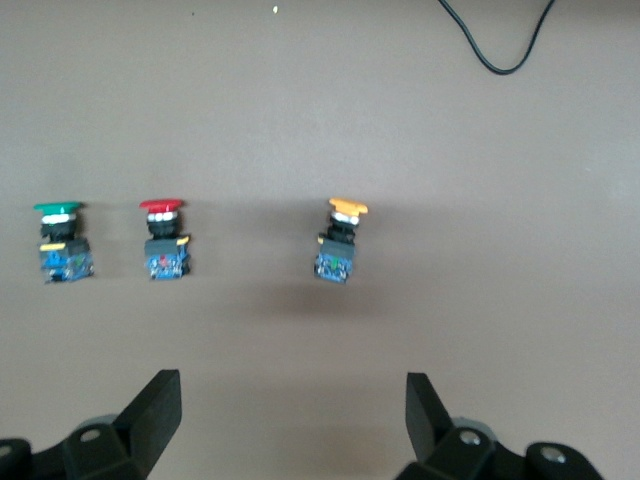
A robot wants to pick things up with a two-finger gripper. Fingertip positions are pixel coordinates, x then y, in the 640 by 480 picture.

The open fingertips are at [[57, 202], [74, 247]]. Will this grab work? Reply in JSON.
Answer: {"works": false, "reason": "finger_hits_object"}

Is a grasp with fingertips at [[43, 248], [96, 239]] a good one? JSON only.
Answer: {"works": true}

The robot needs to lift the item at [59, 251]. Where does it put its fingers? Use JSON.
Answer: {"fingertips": [[32, 230], [106, 276]]}

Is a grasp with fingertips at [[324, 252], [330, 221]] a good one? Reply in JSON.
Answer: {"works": false, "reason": "too_narrow"}

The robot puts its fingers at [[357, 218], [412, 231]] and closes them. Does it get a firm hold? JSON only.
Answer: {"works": false, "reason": "finger_hits_object"}

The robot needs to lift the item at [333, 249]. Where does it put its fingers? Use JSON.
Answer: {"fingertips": [[309, 232], [364, 245]]}

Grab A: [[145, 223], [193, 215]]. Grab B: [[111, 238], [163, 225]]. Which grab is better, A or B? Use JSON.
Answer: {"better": "A", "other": "finger_hits_object"}

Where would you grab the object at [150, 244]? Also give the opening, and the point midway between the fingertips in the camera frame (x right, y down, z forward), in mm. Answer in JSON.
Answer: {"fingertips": [[142, 238], [199, 235]], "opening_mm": 59, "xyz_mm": [-156, -4, 397]}

